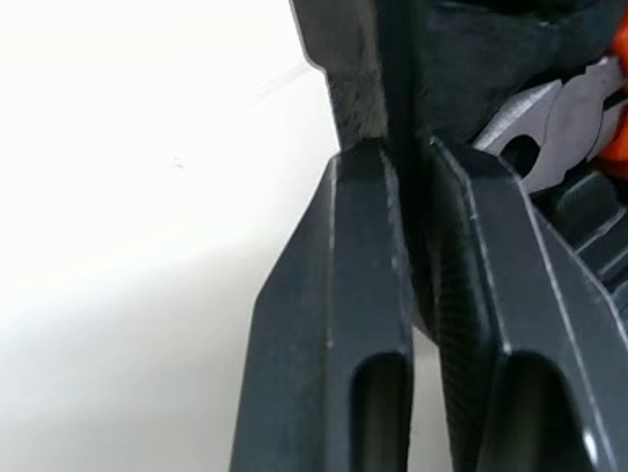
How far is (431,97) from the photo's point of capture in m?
0.094

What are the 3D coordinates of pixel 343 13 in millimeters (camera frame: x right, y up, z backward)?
(4, 30, -86)

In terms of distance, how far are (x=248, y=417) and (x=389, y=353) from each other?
0.045ft

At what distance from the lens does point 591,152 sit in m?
0.119

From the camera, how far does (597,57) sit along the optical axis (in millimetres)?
112

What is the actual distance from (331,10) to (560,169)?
0.180 feet

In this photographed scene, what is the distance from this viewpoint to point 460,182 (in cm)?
7.5

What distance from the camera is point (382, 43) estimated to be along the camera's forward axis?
0.274 feet

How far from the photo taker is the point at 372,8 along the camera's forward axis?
81 millimetres

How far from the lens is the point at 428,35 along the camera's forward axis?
3.51 inches

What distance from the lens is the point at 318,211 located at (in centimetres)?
7.5

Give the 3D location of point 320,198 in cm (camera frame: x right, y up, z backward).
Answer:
(0.1, 0.5, -7.7)

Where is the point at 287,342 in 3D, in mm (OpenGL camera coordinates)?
(-2, -10, -63)

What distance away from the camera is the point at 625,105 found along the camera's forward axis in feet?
0.394

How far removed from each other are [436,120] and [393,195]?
27 mm
